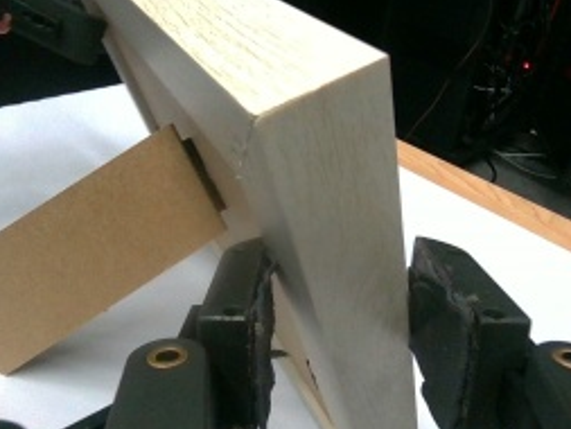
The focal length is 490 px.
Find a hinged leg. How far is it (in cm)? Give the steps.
Location: (75, 258)
Endpoints: (39, 209), (105, 308)
Size in pixels = sqrt((105 - 39)^2 + (308 - 209)^2) = 119 px
Real size ≈ 5.0 cm
Depth = focal length * real size / size in pixels = 490 * 5.0 / 119 = 20.6 cm
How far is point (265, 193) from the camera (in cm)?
7.7
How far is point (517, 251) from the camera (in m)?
0.366
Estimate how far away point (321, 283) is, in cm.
8.3
